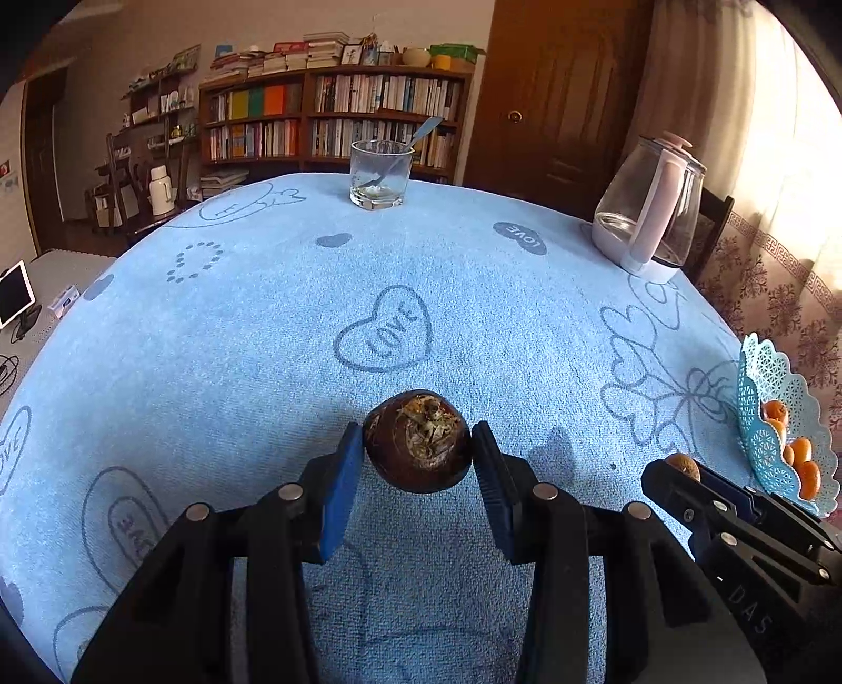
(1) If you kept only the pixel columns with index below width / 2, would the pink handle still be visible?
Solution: no
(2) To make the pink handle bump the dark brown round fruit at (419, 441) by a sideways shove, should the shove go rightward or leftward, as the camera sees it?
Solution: leftward
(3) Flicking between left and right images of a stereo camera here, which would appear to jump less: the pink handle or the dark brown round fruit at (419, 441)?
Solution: the pink handle
